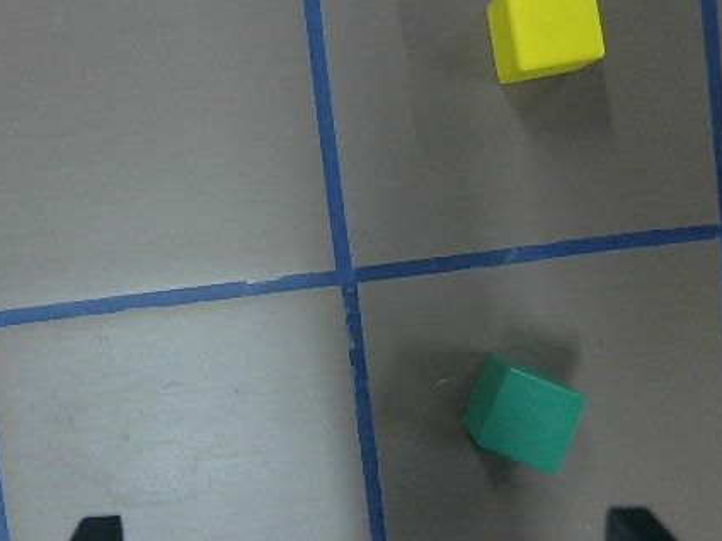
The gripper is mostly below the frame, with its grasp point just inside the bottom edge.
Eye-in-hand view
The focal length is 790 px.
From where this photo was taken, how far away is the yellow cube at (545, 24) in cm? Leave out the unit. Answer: 44.3
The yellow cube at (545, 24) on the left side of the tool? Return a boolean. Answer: False
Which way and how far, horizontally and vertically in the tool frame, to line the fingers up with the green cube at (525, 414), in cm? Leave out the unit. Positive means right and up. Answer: +11.5, -7.1
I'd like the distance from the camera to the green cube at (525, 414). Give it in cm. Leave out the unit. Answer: 45.1
